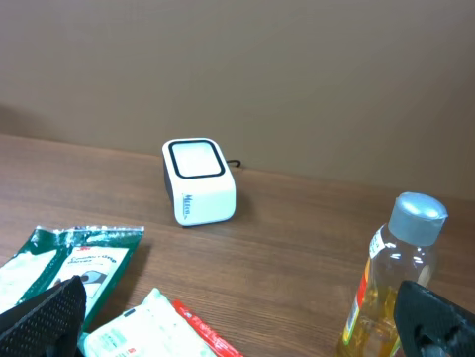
| fingertip-to-scanner distance (m) | 0.35 |
| range to the bottle from gripper tips (m) | 0.17 |
